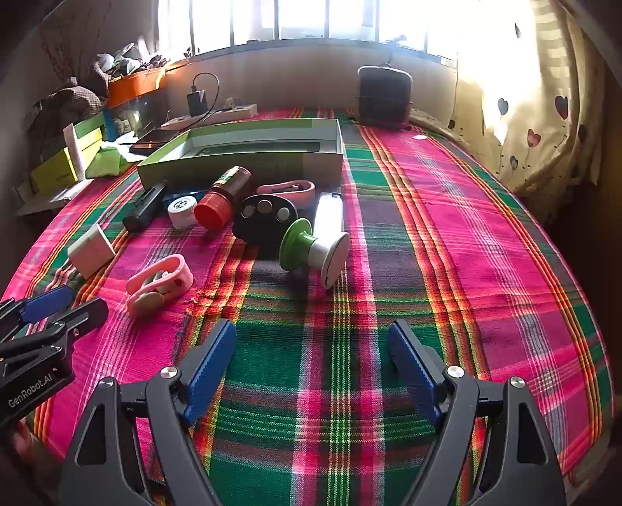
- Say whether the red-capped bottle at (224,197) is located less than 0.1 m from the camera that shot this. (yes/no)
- no
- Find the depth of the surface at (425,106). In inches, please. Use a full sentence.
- The surface at (425,106) appears at a camera distance of 20.5 in.
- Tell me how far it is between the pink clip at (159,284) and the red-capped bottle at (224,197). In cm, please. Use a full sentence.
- The vector from the pink clip at (159,284) to the red-capped bottle at (224,197) has a length of 8.3 cm.
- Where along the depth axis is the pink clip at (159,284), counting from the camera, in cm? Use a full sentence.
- The pink clip at (159,284) lies at roughly 12.3 cm from the camera.
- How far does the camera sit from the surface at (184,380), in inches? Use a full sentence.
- The distance from the camera to the surface at (184,380) is 2.6 in.
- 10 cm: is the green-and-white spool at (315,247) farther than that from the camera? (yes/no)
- yes
